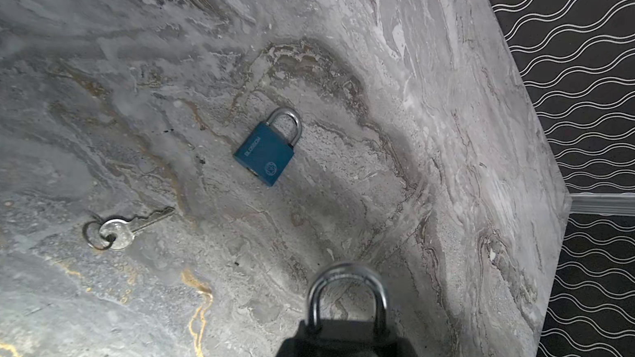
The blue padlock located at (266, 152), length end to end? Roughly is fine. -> 0.06 meters
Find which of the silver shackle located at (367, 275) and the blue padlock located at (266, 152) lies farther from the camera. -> the blue padlock
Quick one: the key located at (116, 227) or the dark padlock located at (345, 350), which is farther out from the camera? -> the key
